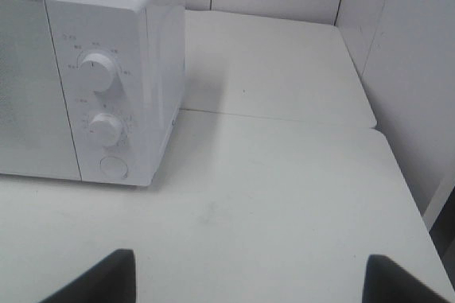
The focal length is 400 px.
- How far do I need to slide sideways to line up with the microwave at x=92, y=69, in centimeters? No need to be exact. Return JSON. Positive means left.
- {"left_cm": 16}
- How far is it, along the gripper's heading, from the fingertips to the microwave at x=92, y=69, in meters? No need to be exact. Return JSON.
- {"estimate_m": 0.34}
